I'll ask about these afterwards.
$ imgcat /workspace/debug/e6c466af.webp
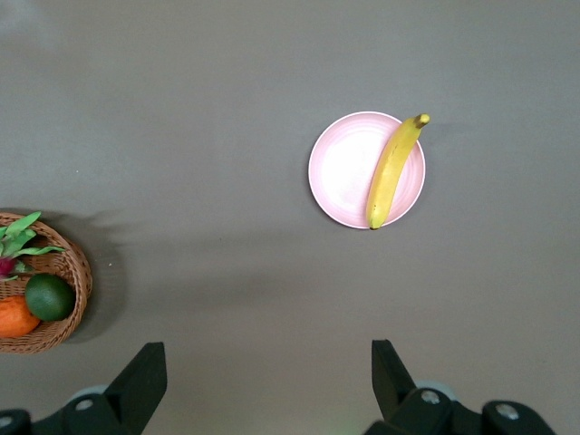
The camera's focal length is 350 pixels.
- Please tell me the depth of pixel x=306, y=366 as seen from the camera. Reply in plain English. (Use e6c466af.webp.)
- Pixel x=306, y=366 lies at roughly 0.662 meters from the camera.
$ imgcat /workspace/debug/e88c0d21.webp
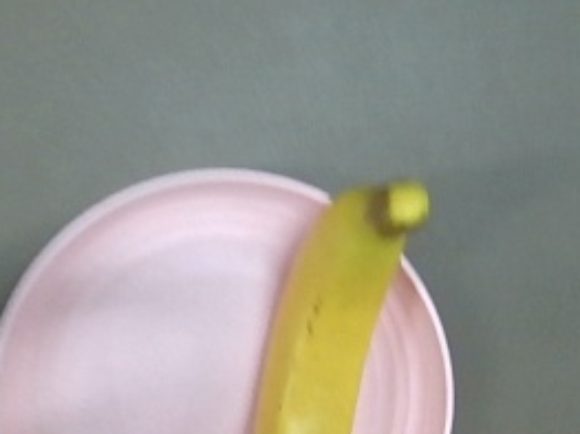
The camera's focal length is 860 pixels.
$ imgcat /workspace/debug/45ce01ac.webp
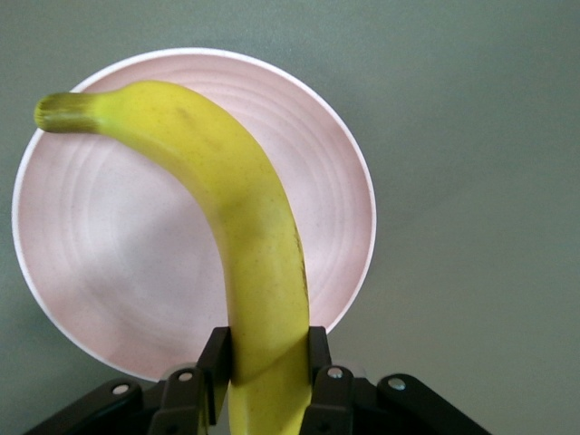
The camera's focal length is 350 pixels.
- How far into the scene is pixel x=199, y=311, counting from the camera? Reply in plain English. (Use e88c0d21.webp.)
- The z-distance from the camera to pixel x=199, y=311 is 0.372 meters.
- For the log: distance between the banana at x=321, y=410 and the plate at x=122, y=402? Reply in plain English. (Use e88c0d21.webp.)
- The plate at x=122, y=402 lies at a distance from the banana at x=321, y=410 of about 0.091 meters.
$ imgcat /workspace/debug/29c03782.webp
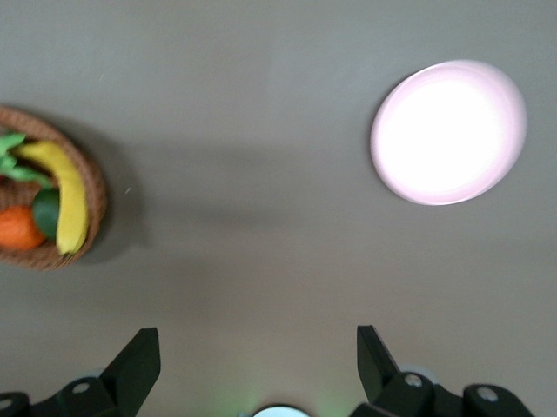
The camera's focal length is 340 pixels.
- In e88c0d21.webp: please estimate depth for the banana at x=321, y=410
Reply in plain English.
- The camera is separated from the banana at x=321, y=410 by 0.338 meters.
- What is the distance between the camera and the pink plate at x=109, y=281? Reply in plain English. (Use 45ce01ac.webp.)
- Measured from the camera, the pink plate at x=109, y=281 is 0.211 meters away.
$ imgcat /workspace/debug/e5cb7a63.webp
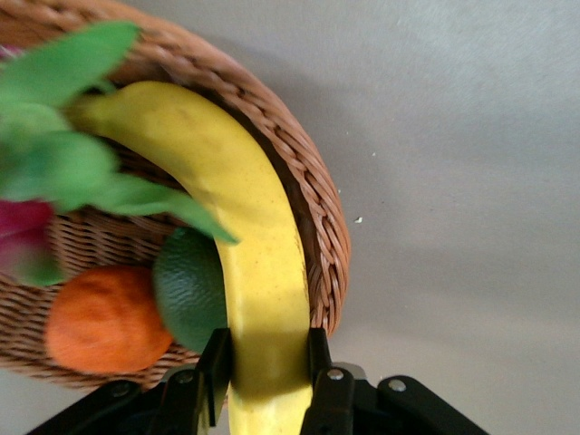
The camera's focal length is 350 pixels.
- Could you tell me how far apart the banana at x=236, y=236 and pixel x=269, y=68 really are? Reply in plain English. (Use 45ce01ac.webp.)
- As the crow flies, the banana at x=236, y=236 to pixel x=269, y=68 is 0.098 meters.
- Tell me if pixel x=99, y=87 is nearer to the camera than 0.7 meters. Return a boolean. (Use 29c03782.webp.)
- True
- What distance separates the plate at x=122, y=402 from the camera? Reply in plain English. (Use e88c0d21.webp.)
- Seen from the camera, the plate at x=122, y=402 lies at a depth of 0.367 meters.
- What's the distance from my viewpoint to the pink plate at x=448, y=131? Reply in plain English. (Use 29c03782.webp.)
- The camera is separated from the pink plate at x=448, y=131 by 0.483 meters.
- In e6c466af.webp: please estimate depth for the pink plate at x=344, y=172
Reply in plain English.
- The range from the camera to the pink plate at x=344, y=172 is 0.612 meters.
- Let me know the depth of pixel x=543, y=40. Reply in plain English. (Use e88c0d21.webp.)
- By my estimate, pixel x=543, y=40 is 0.398 meters from the camera.
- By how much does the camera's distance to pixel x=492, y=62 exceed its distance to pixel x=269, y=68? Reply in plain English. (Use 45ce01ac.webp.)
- Seen from the camera, pixel x=492, y=62 lies further off than pixel x=269, y=68 by about 0.041 meters.
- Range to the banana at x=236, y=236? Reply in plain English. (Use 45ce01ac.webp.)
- The photo places the banana at x=236, y=236 at a depth of 0.140 meters.
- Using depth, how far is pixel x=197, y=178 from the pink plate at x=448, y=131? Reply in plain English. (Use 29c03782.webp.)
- Between pixel x=197, y=178 and the pink plate at x=448, y=131, the distance is 0.388 meters.
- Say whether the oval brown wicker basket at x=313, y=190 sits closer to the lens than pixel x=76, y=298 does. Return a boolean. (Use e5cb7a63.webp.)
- True
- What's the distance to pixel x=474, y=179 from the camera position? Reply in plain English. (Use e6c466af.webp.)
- Measured from the camera, pixel x=474, y=179 is 0.613 meters away.
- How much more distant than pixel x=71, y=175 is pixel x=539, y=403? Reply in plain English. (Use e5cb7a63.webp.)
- Pixel x=539, y=403 is farther from the camera than pixel x=71, y=175 by 0.166 meters.
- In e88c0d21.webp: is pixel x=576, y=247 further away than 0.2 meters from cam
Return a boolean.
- True
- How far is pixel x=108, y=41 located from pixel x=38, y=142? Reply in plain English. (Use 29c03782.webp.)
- The estimated distance from pixel x=38, y=142 to pixel x=108, y=41 is 0.184 meters.
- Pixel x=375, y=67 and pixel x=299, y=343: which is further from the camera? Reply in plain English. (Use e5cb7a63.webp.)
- In terms of distance to the camera, between pixel x=375, y=67 and pixel x=299, y=343 the larger belongs to pixel x=375, y=67.
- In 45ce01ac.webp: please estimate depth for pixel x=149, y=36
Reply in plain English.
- Relative to the camera, pixel x=149, y=36 sits at a depth of 0.189 meters.
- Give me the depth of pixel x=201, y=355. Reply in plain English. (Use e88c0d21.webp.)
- Pixel x=201, y=355 is at a depth of 0.372 meters.
